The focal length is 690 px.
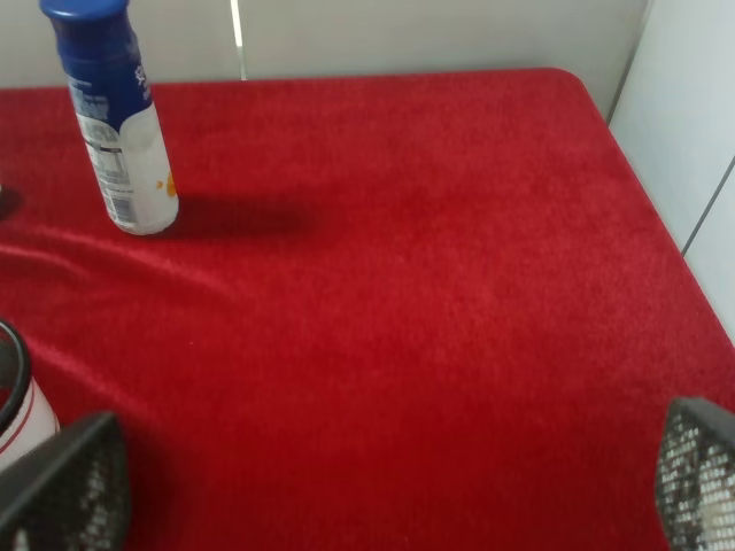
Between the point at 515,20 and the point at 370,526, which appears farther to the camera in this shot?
the point at 515,20

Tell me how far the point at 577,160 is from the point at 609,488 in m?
0.30

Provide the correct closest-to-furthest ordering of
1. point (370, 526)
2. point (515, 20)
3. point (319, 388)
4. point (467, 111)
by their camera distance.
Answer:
point (370, 526), point (319, 388), point (467, 111), point (515, 20)

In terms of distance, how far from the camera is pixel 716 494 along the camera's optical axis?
0.10 meters

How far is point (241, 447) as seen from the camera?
0.41 m

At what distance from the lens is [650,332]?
0.48 metres

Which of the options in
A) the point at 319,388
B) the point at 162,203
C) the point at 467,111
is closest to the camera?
the point at 319,388

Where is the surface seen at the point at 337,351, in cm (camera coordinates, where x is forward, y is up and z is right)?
(45.5, -4.7, -1.9)

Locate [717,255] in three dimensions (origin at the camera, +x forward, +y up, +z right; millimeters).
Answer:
(574, 20, 289)

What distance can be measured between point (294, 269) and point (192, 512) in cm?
18.6

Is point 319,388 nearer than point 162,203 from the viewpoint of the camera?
Yes

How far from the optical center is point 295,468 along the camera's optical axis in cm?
40.0

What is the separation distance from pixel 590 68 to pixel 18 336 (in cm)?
61.6

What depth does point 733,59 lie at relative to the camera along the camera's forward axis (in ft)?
1.80

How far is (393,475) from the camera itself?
39.9cm

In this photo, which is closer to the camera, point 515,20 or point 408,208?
point 408,208

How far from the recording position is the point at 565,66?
726 mm

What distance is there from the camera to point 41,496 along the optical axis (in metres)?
0.08

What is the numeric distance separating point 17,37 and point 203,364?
1.288ft

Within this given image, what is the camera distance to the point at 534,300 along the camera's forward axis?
0.49 meters

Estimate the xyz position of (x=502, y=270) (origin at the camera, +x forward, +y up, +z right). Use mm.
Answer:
(509, 7, 101)

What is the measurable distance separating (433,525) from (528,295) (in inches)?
7.29

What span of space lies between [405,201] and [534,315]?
14.2cm
